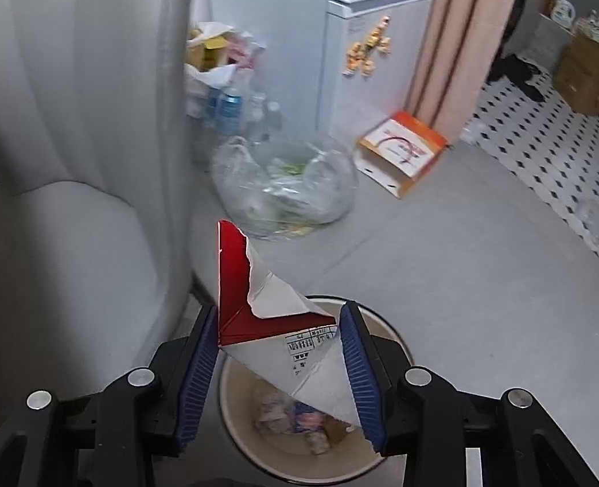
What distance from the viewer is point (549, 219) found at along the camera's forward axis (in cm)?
111.8

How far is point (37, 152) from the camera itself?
44.7 centimetres

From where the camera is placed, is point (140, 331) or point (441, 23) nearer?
point (140, 331)

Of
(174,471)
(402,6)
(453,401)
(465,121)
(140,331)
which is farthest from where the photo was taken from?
(465,121)

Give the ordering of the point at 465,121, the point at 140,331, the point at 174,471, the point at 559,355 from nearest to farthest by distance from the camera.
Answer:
1. the point at 140,331
2. the point at 174,471
3. the point at 559,355
4. the point at 465,121

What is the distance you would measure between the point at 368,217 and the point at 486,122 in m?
0.874

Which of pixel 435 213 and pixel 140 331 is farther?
pixel 435 213

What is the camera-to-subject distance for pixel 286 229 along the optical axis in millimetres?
966

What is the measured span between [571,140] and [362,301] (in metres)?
1.579

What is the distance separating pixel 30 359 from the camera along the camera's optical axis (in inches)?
13.63

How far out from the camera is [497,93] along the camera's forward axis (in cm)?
154.6

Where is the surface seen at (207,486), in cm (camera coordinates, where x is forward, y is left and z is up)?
(27.8, 8.5, -24.0)

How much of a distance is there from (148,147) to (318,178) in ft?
1.911

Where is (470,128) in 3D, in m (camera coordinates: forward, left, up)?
(1.343, -0.747, 0.485)

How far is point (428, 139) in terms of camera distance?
3.638 feet

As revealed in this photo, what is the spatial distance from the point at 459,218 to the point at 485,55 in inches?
20.90

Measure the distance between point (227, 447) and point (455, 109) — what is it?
1.197 m

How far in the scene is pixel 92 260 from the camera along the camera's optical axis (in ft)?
1.419

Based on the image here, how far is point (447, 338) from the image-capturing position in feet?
2.849

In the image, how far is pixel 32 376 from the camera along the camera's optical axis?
337 millimetres

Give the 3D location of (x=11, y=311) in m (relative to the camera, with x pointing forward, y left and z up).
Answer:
(0.371, 0.406, -0.106)

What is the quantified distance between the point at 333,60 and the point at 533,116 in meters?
1.401

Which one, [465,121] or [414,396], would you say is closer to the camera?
[414,396]
